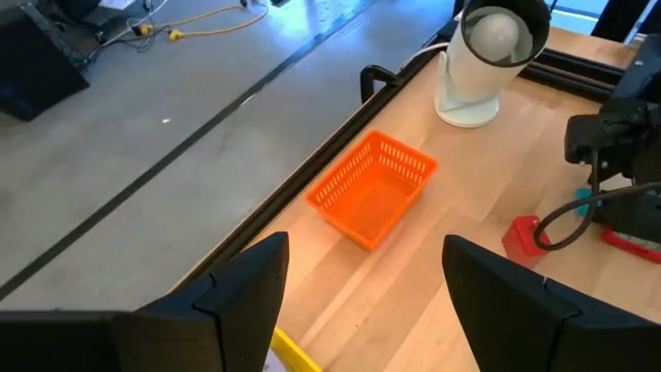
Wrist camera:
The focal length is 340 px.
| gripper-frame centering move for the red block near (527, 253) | 8 inches right, 5 inches down. |
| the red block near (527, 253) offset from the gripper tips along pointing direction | 9 inches. |
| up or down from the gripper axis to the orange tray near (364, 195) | Down. |
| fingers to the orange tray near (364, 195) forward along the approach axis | 14 inches. |
